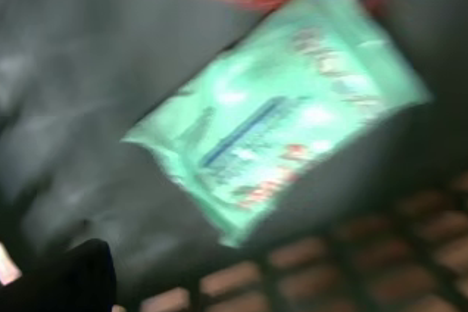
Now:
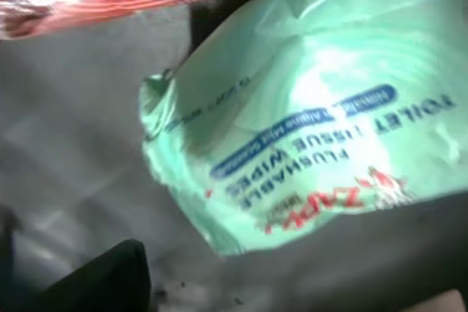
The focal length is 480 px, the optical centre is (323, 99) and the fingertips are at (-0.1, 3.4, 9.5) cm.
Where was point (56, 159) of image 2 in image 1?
[85, 77]
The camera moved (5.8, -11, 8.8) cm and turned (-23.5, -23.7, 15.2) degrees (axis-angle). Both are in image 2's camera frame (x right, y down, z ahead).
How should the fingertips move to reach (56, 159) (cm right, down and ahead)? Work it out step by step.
Match in image 1: (85, 77)
Lens distortion: small
Corrected for the turn = (85, 77) rotated by (23.5, 23.7, -15.2) degrees = (268, -83)
Parallax in y = -83 - 159 = -242 px
Pixels from centre = -83 - 99 = -182 px
Depth = (focal length * move down - pixels from centre * move ahead) / parallax = (480 * (-11) - (-182) * 8.8) / (-242) = (-5280 - (-1601.6)) / (-242) = -3678.4 / (-242) = 15.2 cm
Right of the camera = (x - centre x) * depth / focal length = (56 - 323) * 15.2 / 480 = -8.5 cm
Down from the camera = (y - centre y) * depth / focal length = (159 - 99) * 15.2 / 480 = 1.9 cm
From the fingertips = (right, down, depth) - fingertips = (-8.5, 1.9, 15.2) - (-0.1, 3.4, 9.5) = (-8.4, -1.5, 5.7) cm
Between the fingers? no
